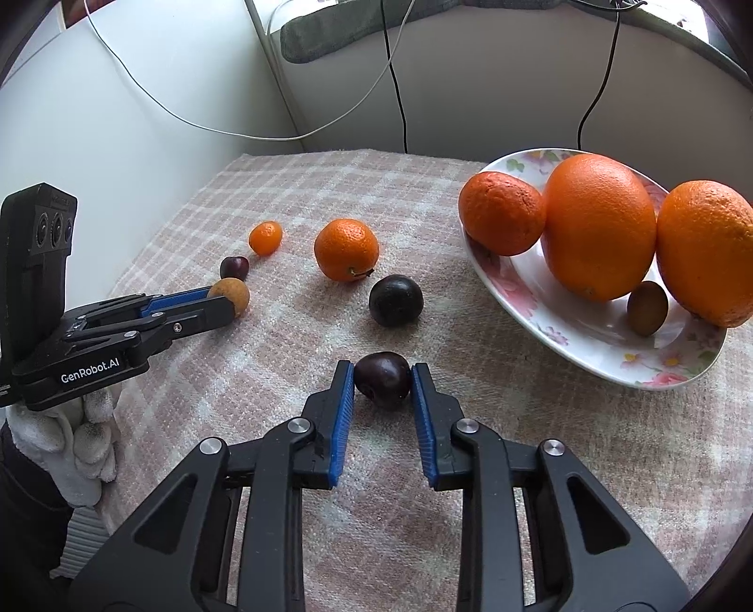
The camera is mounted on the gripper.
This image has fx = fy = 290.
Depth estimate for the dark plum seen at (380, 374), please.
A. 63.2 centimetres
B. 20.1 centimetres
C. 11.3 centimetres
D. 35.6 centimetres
C. 11.3 centimetres
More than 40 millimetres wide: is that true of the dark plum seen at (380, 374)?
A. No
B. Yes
A. No
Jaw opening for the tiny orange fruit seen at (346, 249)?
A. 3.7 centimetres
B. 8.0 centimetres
A. 3.7 centimetres
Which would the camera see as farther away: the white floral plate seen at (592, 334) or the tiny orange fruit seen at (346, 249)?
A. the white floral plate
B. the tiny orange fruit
B. the tiny orange fruit
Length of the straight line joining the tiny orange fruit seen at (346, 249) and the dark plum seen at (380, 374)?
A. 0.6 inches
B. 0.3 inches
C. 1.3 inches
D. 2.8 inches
D. 2.8 inches
